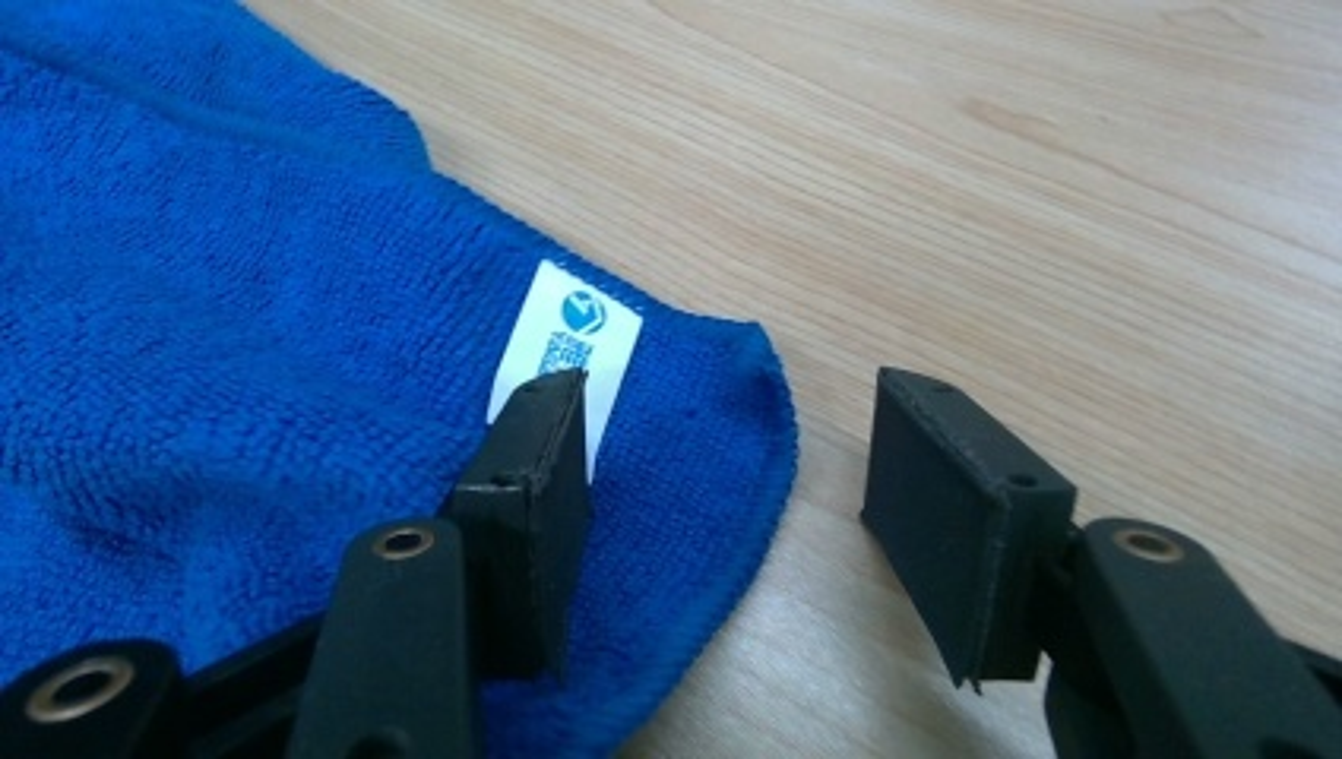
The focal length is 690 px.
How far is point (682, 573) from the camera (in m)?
0.089
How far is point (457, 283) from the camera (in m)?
0.113
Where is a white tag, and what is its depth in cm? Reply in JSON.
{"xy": [574, 330], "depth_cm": 10.8}
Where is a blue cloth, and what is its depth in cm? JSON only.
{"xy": [264, 283], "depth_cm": 12.2}
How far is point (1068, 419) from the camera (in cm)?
11.5
